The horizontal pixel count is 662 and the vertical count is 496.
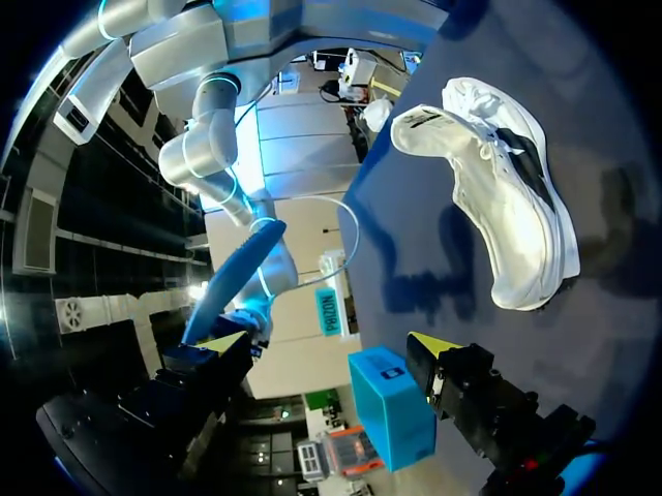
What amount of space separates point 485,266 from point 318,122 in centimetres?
273.4

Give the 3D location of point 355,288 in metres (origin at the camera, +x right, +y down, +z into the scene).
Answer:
(0.123, 0.169, 1.023)

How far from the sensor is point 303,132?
2357mm

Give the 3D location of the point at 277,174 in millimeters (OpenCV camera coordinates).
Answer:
(-566, -868, 2247)

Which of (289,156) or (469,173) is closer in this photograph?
(469,173)

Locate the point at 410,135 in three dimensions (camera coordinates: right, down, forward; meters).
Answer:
(0.074, -0.107, 0.169)

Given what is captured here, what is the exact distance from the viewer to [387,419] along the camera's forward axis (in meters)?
0.381

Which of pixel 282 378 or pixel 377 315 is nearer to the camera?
pixel 377 315

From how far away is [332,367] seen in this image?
2.449 metres

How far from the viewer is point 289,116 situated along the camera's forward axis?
233.7 cm

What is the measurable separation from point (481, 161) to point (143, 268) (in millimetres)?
5626

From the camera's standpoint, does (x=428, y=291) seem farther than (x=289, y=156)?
No

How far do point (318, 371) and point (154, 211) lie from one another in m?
5.198

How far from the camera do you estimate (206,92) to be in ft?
1.232

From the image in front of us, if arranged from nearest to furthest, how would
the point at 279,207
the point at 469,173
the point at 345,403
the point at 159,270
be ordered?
1. the point at 469,173
2. the point at 279,207
3. the point at 159,270
4. the point at 345,403

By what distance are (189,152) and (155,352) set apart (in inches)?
219.39

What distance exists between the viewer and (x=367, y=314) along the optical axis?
2.932 ft

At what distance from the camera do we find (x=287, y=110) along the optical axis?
233.7cm

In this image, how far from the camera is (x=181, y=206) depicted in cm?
516.9

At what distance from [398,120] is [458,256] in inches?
10.78

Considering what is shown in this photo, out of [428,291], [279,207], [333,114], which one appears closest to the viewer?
[428,291]

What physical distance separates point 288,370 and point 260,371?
357 millimetres

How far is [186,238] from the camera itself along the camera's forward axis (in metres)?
5.271
